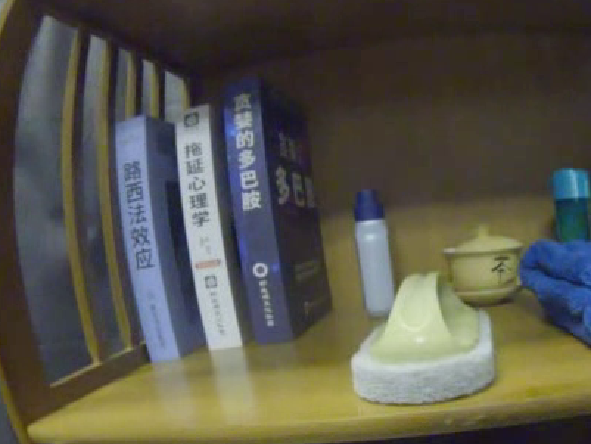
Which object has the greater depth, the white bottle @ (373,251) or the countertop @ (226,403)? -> white bottle
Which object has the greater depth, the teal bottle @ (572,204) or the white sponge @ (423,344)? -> teal bottle
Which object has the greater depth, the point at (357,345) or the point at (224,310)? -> point at (224,310)
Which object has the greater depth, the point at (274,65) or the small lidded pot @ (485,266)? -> point at (274,65)
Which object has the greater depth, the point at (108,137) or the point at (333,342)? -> point at (108,137)
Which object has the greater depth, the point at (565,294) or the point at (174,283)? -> point at (174,283)
